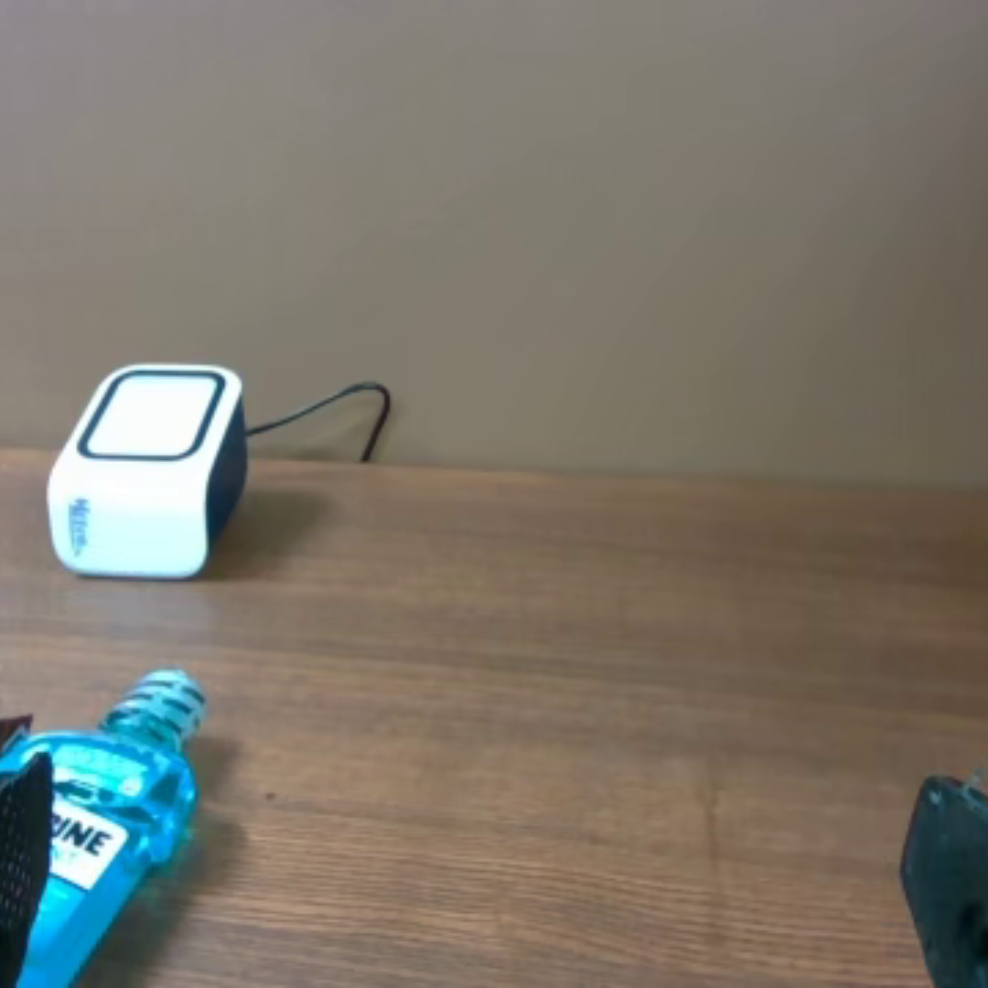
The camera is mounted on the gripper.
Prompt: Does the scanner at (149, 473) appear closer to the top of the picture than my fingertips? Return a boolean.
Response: True

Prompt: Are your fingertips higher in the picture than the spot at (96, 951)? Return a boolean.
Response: True

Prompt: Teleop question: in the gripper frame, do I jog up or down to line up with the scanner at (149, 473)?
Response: Down

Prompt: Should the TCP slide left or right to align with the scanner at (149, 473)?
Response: Left

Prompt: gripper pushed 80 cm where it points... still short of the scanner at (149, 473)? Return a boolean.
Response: False

